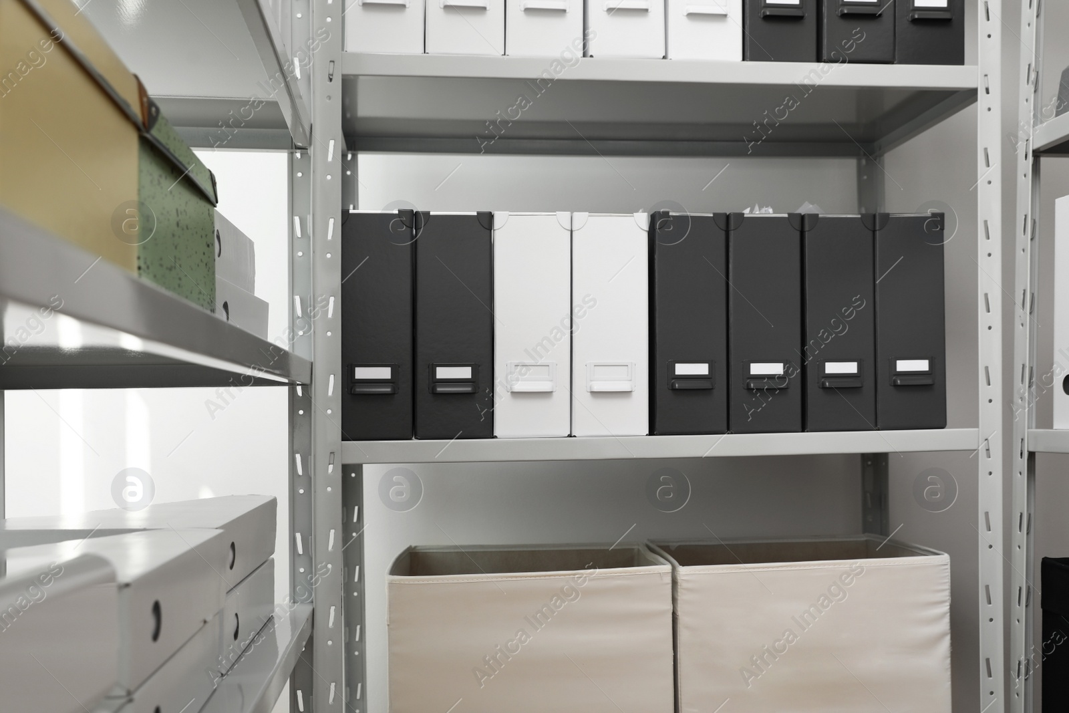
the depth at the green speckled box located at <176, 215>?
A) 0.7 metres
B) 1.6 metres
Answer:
A) 0.7 metres
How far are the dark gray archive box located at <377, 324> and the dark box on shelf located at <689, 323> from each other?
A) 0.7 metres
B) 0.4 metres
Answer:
B) 0.4 metres
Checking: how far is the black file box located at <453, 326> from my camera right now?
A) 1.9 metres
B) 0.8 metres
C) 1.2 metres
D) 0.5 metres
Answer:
C) 1.2 metres
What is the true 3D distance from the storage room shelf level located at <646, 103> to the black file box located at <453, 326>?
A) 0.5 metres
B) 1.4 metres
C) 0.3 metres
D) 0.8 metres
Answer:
A) 0.5 metres
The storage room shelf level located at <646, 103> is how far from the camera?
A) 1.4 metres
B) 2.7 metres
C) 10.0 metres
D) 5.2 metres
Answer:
A) 1.4 metres
